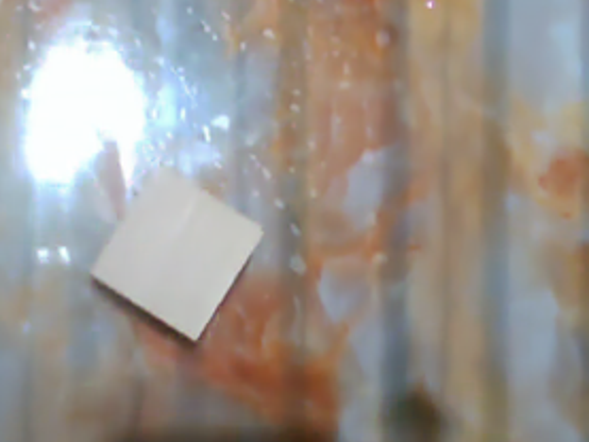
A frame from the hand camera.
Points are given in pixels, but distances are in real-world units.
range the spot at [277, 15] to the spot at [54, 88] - 10.1 centimeters
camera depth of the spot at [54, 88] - 40.2 centimeters
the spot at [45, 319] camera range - 39.6 centimeters
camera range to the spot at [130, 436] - 40.0 centimeters
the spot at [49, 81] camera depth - 40.2 centimeters
